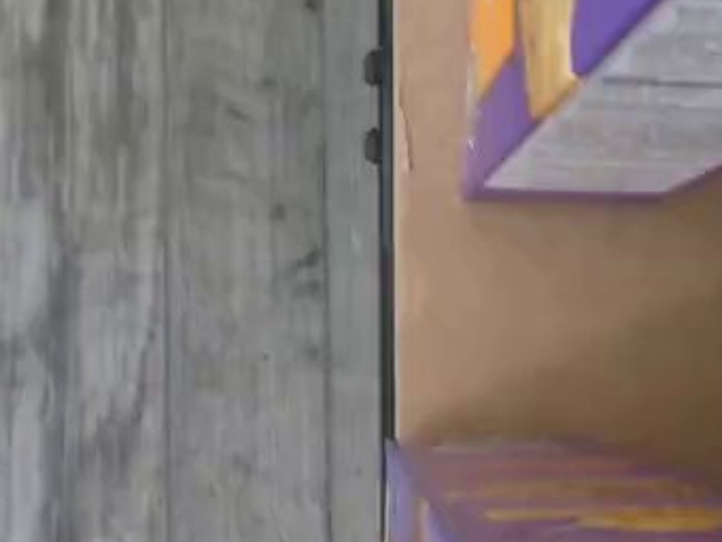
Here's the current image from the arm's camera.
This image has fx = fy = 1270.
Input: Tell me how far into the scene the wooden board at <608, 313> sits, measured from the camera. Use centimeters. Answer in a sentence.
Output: The distance between the lens and the wooden board at <608, 313> is 31.0 centimeters.
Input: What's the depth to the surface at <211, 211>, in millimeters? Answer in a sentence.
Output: Measured from the camera, the surface at <211, 211> is 378 millimeters away.
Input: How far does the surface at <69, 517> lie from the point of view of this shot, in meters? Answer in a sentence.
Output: From the lens, the surface at <69, 517> is about 0.369 meters away.
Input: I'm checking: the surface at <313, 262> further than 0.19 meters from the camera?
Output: Yes
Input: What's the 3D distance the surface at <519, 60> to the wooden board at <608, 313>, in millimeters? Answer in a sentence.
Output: The distance of the surface at <519, 60> from the wooden board at <608, 313> is about 104 millimeters.
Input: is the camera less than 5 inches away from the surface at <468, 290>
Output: No
